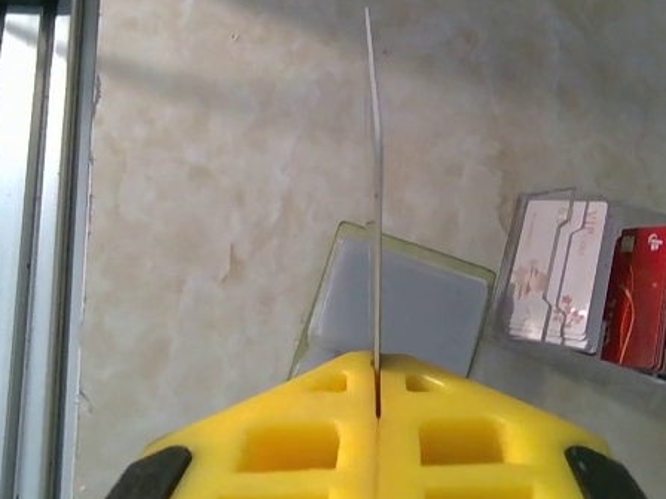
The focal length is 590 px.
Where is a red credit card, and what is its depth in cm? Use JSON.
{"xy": [642, 296], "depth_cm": 34.5}
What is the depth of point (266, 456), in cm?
7.2
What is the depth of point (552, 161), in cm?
42.7
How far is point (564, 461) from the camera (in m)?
0.061
